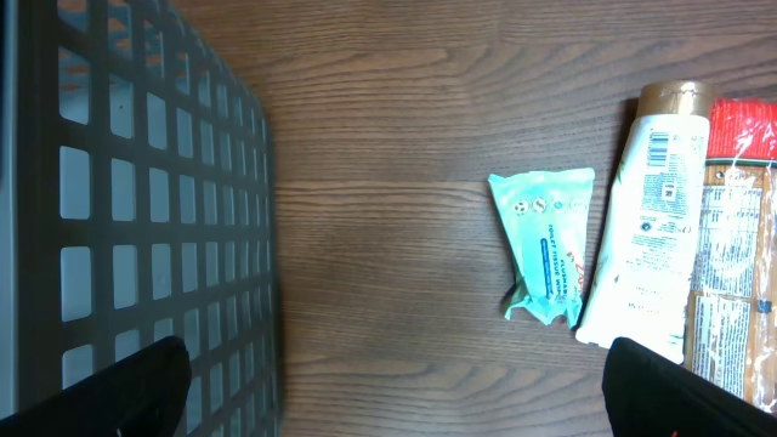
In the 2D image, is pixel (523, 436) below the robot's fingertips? Yes.
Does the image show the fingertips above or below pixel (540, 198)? The fingertips appear below pixel (540, 198) in the image.
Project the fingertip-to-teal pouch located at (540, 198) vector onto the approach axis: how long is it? Approximately 8.7in.
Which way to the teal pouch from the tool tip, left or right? Right, no doubt.
